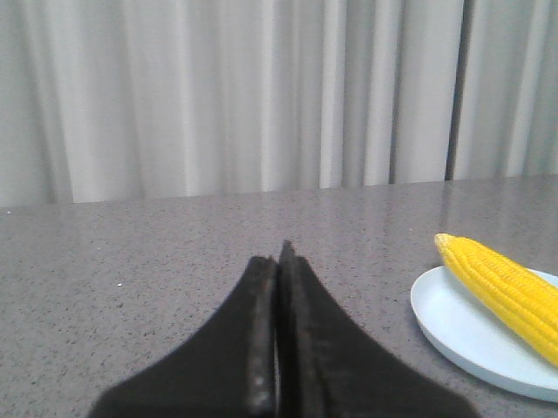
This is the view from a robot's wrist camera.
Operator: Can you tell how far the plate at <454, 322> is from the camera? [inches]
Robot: Around 15.3 inches.
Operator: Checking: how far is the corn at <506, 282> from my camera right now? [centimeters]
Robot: The depth is 36.9 centimeters.
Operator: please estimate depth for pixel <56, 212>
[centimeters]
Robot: The camera is 66.5 centimeters from pixel <56, 212>.
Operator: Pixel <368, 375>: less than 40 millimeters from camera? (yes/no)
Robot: No.
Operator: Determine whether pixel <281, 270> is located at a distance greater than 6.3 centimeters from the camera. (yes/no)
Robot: Yes.
